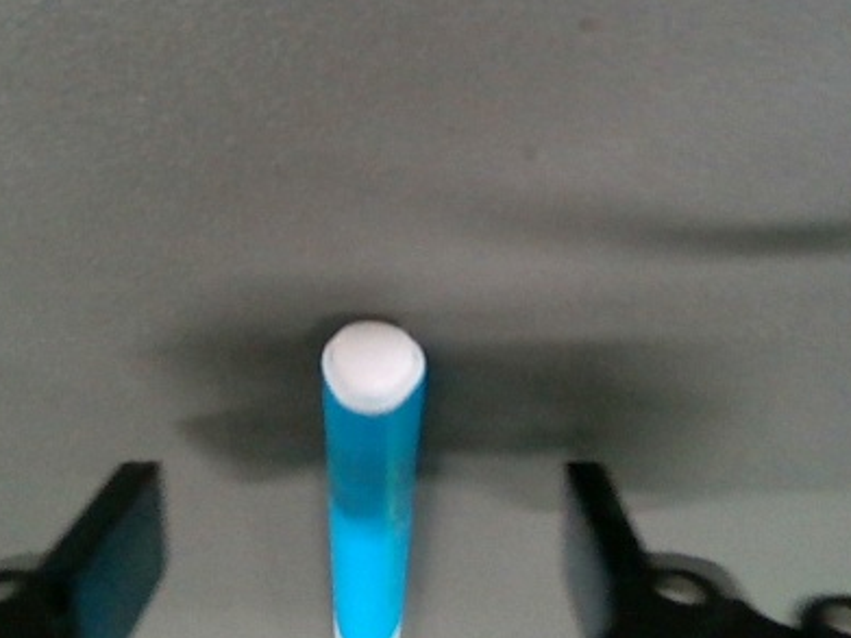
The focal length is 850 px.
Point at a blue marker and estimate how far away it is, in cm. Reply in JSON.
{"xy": [373, 362], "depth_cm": 12.1}
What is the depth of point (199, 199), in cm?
11.2
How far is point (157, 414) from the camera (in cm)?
14.8
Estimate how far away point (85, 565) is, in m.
0.122
